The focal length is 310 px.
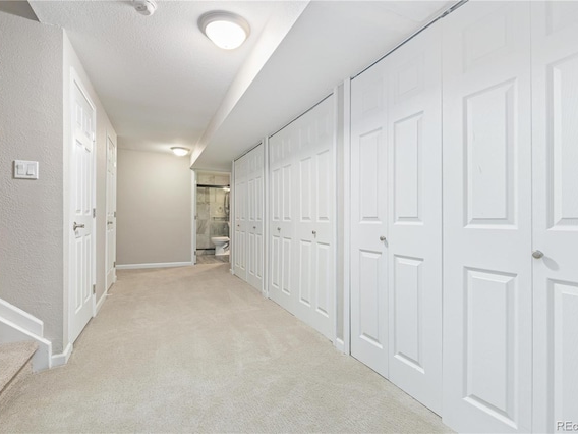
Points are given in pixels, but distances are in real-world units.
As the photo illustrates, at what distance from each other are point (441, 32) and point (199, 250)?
27.1ft

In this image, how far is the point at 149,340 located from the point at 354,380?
1655 mm

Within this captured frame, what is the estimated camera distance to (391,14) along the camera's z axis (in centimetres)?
154

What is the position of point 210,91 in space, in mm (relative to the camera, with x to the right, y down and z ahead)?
(-804, -1285, 3171)

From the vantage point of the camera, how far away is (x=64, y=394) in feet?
5.74

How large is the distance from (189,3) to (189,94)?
1.42 metres

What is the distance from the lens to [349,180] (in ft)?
7.30

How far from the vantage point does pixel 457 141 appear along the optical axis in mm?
1425

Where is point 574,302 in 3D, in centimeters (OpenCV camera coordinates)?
(98, 29, 103)

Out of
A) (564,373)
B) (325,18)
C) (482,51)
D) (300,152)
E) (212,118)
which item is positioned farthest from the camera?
(212,118)

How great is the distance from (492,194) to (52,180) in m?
2.55

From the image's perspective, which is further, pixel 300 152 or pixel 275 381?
pixel 300 152

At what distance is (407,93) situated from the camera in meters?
1.72

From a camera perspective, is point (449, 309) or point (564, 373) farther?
point (449, 309)

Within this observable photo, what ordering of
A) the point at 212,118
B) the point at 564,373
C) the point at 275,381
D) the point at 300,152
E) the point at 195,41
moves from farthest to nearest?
the point at 212,118 > the point at 300,152 > the point at 195,41 > the point at 275,381 > the point at 564,373

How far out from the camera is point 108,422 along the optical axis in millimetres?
1512

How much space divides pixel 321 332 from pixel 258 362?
72cm

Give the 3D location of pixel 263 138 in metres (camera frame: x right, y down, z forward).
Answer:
(-0.33, -1.01, 3.97)

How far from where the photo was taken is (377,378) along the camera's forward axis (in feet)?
6.19

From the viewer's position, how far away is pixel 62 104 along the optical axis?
209 centimetres

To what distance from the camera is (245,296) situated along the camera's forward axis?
12.8ft

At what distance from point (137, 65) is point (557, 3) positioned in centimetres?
281

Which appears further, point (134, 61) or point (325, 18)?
point (134, 61)
